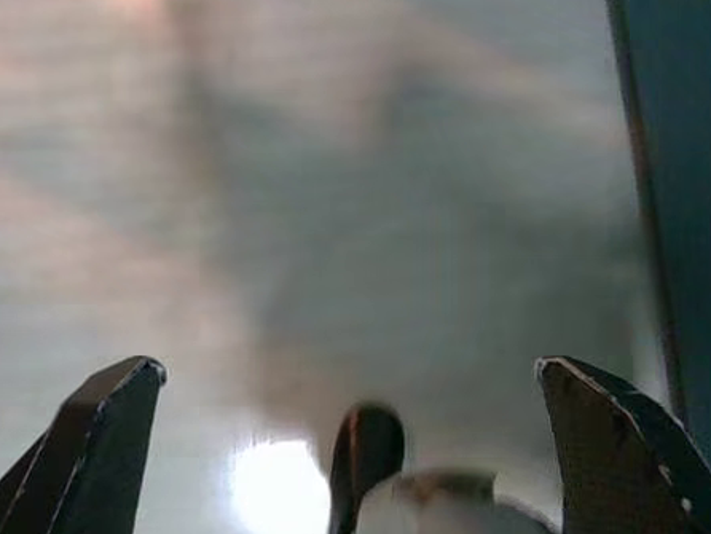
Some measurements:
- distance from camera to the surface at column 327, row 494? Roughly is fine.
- Around 63 centimeters.
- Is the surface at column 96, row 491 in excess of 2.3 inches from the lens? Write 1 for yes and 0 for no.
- 1
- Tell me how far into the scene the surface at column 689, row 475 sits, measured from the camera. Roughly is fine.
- The depth is 8 centimeters.
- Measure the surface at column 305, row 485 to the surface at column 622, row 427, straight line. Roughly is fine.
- Around 57 centimeters, point to point.
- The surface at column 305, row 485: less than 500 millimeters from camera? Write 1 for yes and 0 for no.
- 0
